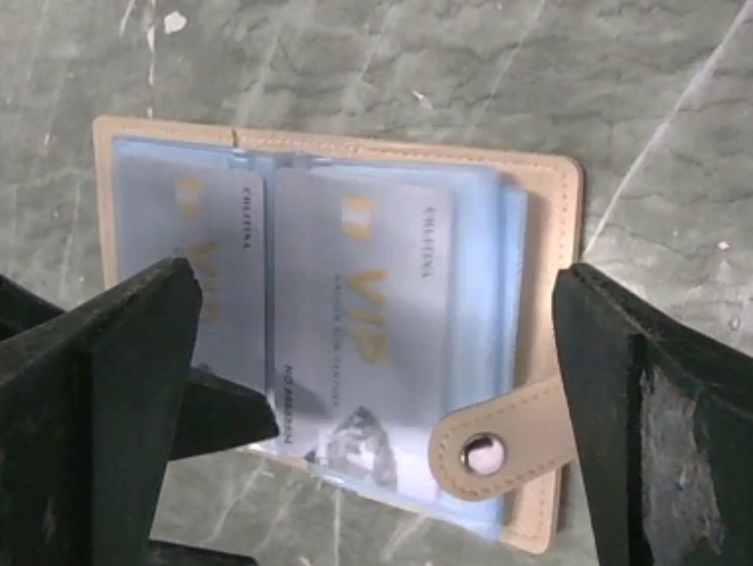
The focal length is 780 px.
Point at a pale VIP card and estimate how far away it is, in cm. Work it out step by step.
Location: (360, 244)
Endpoints: (357, 484), (364, 183)
Size in the image = √((364 - 357)² + (484 - 183)²) = 301 px
Actual size ≈ 8.8 cm
Depth = focal length × actual size / size in the image = 780 × 8.8 / 301 = 22.8 cm
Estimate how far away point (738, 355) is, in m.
0.096
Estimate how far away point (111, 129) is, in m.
0.255
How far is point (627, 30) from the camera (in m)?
0.176
